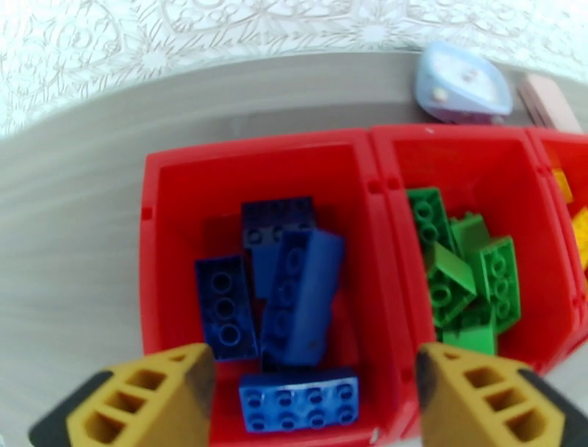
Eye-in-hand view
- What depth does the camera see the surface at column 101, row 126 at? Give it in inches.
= 9.6
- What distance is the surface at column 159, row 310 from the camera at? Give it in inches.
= 4.7
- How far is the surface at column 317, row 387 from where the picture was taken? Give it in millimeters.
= 141
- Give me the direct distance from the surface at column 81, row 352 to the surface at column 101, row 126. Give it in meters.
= 0.214
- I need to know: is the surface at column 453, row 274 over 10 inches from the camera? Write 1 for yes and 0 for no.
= 0
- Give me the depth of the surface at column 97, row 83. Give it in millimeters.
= 264
